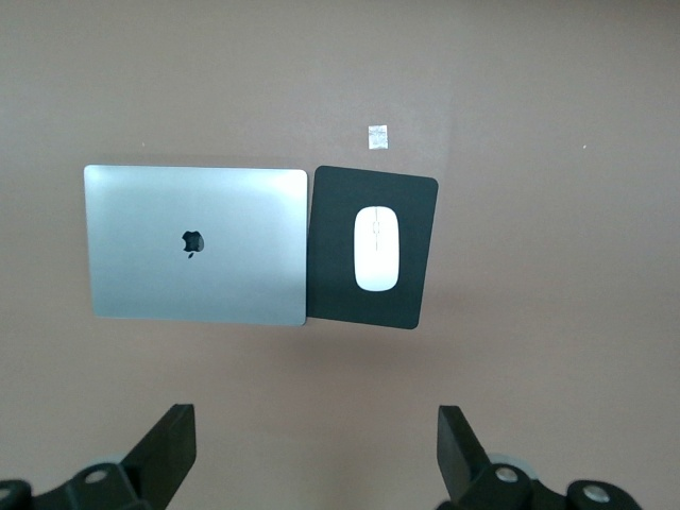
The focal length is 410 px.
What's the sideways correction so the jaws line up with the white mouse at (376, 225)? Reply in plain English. The lateral shift required before the jaws line up with the white mouse at (376, 225) is 5.4 cm right.
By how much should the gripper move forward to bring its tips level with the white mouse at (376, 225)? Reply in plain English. Along the gripper's pointing direction, the white mouse at (376, 225) lies ahead of the fingertips by 39.1 cm.
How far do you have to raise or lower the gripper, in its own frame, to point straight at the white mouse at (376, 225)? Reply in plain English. In the end effector's frame, the vertical correction needed to align with the white mouse at (376, 225) is 7.3 cm up.
